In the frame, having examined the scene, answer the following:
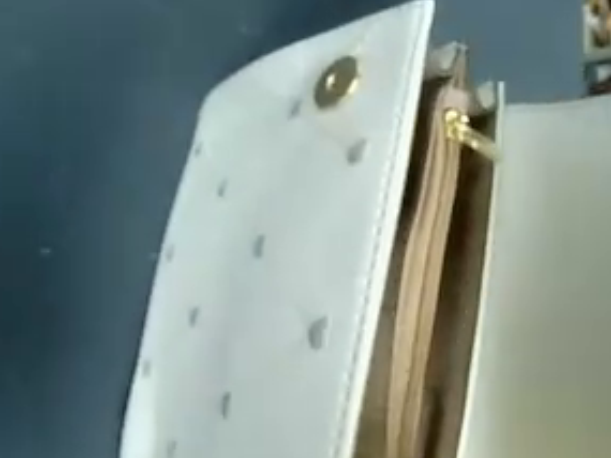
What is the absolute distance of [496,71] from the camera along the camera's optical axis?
358 millimetres

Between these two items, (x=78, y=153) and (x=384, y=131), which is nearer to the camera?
(x=384, y=131)

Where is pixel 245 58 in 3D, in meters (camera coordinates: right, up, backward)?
(-0.035, 0.087, -0.222)

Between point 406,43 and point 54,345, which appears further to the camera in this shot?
point 54,345

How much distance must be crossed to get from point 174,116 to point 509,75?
30.9cm

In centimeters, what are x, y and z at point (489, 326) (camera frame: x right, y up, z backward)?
(5.6, -2.9, -12.8)

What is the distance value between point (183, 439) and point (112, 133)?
126 mm

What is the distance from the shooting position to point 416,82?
0.387 feet

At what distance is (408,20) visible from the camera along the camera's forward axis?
12.6cm

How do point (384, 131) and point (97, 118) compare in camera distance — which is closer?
point (384, 131)

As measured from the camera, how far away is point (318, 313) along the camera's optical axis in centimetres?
11.0

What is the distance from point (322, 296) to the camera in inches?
4.37

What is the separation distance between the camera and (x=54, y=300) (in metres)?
0.166

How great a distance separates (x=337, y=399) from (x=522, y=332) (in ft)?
0.200

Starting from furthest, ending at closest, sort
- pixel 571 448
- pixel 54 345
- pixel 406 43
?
pixel 54 345 → pixel 406 43 → pixel 571 448

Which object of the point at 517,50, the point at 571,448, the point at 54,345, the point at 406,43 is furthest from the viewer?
the point at 517,50

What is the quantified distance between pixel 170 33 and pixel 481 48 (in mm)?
262

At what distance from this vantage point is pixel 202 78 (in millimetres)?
209

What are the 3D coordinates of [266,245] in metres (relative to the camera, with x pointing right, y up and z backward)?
(-0.012, -0.005, -0.135)

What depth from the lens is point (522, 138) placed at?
138mm

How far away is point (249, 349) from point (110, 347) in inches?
3.42

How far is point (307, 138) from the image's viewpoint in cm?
13.8

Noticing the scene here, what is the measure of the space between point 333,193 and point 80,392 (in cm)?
13.6
